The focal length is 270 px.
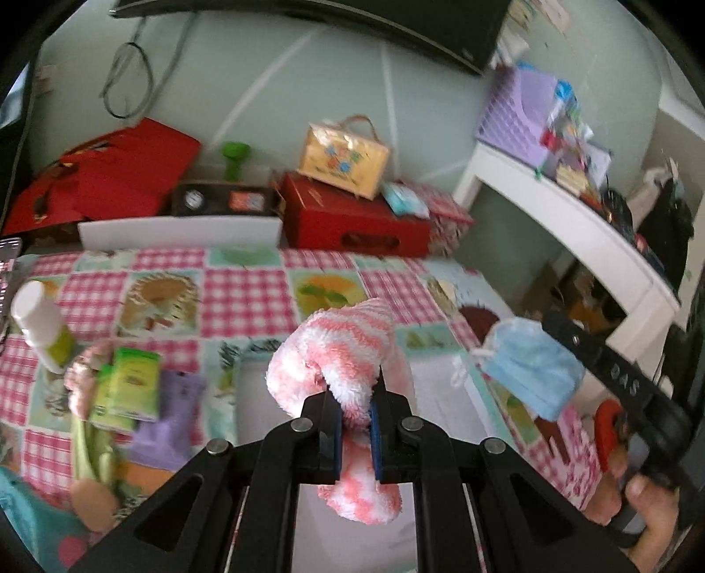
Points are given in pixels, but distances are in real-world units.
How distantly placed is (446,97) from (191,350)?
0.883m

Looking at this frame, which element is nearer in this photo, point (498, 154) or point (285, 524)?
point (285, 524)

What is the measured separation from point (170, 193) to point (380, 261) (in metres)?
0.403

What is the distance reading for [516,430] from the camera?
0.966ft

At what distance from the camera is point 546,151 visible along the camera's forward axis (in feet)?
1.570

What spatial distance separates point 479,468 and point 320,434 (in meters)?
0.049

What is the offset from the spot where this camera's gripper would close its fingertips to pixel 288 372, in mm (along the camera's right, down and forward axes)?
(-29, -3, -10)

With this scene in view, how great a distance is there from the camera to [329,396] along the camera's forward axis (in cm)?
9.3

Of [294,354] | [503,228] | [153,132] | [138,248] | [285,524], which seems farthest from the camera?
[503,228]

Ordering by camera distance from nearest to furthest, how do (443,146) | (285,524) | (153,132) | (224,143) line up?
(285,524) < (153,132) < (224,143) < (443,146)

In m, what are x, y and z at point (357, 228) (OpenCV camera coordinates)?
(0.012, -0.158, 0.554)

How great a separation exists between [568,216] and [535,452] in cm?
51.4

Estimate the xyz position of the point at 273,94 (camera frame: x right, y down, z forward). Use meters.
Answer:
(-0.192, -0.514, 0.501)

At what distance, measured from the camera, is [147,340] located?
0.797 feet

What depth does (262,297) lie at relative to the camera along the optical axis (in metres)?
0.346

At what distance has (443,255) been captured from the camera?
2.607 feet

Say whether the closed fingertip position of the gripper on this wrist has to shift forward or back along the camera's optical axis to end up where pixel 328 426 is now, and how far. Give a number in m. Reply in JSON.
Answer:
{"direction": "back", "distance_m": 0.052}

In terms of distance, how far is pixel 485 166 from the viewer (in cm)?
67.4

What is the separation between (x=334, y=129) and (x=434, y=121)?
355mm

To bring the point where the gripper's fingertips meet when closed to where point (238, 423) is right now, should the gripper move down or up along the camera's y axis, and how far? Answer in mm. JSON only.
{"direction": "down", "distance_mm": 78}

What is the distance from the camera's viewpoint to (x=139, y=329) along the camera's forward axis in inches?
9.74

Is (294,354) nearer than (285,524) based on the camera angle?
No

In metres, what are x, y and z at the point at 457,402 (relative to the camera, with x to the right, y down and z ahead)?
(0.135, 0.127, 0.311)

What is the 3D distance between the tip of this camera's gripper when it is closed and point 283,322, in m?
0.215

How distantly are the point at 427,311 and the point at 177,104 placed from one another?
742 mm

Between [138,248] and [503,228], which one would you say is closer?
[138,248]

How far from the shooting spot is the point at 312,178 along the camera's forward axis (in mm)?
626
